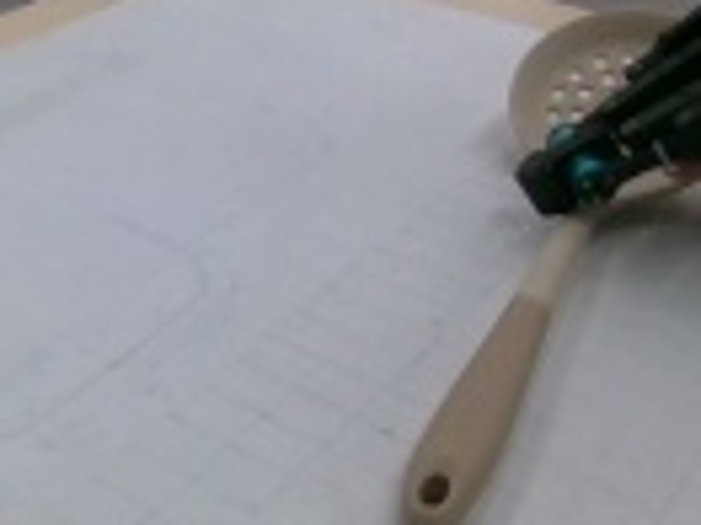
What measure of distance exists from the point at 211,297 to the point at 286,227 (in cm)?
6.3

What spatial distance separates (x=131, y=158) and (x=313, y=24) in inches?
8.07

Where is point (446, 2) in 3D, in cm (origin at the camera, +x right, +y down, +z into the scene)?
(5.6, -16.2, 75.0)

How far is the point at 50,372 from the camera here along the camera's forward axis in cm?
39.6

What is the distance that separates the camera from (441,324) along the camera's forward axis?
1.473 ft

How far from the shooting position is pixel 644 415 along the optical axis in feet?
1.37

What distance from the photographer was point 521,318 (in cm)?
43.3

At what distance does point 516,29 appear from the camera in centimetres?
72.3

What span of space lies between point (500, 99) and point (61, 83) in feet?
0.75

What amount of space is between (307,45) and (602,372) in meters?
0.31

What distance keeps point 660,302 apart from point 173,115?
0.24 meters

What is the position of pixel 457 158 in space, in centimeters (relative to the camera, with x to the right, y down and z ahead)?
(4.8, -4.9, 56.9)

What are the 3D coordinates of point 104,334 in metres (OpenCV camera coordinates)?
(-0.091, 0.026, 0.418)

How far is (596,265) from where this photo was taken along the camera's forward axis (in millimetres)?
500

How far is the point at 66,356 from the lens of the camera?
0.40 metres

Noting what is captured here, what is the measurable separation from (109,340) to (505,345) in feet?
0.46

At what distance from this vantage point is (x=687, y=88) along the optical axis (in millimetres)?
479

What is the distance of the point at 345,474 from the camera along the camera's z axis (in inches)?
14.68
